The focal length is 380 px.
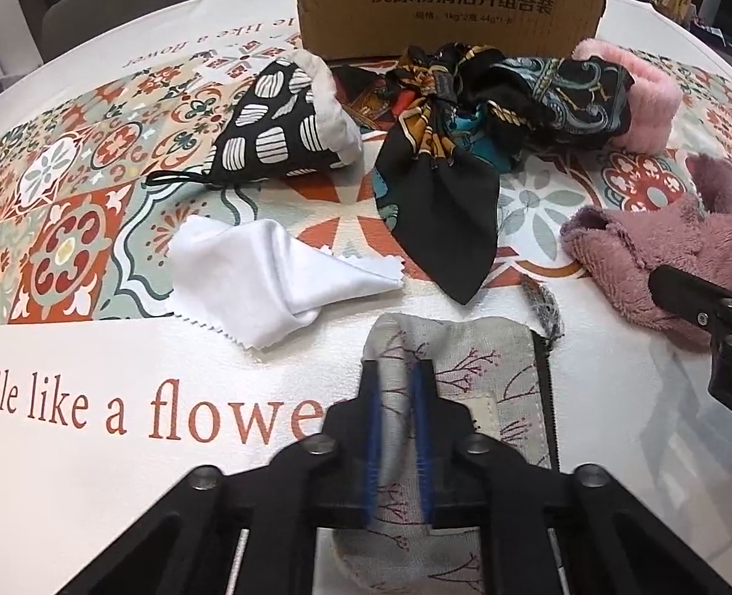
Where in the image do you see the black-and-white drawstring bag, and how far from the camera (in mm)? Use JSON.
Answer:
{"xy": [284, 129], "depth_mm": 152}

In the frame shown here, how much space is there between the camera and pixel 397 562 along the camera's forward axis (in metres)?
0.092

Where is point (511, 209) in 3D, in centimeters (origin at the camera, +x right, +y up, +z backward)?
(7.0, 4.2, -17.0)

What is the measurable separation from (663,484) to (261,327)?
17.2 cm

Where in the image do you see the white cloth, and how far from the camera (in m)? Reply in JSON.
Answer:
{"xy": [269, 276], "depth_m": 0.135}

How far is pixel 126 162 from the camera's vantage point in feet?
0.702

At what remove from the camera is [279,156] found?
158 mm

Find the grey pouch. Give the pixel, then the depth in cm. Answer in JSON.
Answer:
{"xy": [466, 381], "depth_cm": 12.9}

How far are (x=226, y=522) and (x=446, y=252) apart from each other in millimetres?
126

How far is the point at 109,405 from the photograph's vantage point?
13.6 cm

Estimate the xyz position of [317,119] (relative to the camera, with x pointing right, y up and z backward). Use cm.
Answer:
(-2.1, 7.4, -14.5)

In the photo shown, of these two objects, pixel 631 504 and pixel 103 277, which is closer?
pixel 631 504

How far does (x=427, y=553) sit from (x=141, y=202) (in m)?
0.223

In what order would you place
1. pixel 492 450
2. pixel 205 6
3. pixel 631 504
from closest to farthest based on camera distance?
pixel 631 504 → pixel 492 450 → pixel 205 6

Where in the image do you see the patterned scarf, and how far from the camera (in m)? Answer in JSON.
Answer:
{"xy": [463, 147], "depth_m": 0.169}

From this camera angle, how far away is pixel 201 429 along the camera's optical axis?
0.131 metres

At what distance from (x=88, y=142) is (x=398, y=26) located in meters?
0.267

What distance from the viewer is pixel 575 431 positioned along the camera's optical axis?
12.0 centimetres

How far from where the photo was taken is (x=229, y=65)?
266 millimetres

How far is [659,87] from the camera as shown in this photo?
14.7 cm
